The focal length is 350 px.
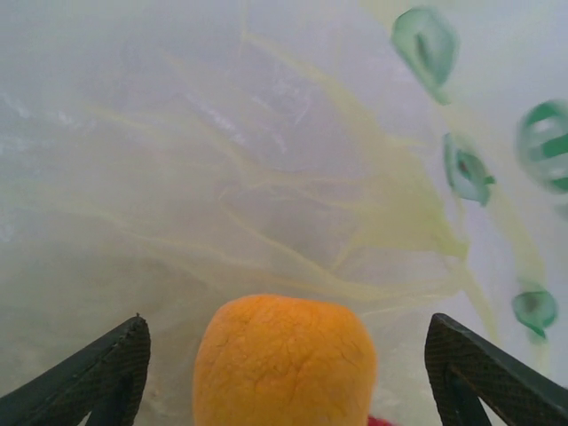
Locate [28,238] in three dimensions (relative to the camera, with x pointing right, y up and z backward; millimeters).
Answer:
(-101, -9, -136)

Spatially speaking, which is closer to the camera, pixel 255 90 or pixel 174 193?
pixel 174 193

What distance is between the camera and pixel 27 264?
0.132 meters

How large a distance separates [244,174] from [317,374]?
124mm

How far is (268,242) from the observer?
0.197 metres

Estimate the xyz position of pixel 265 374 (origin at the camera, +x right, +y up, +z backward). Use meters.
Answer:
(-0.006, -0.057, -0.123)

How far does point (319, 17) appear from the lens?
32.1 cm

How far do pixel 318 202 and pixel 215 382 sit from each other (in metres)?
0.139

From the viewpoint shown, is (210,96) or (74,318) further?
(210,96)

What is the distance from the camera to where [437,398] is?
88mm

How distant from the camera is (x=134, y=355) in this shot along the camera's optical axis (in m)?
0.086

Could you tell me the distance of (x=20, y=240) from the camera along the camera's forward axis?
135 mm

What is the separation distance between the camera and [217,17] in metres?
0.273

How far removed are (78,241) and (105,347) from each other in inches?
3.42

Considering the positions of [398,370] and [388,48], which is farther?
[388,48]

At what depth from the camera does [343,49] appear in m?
0.322

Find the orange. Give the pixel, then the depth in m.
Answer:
[284,359], 0.128 m

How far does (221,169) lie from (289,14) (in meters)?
0.197
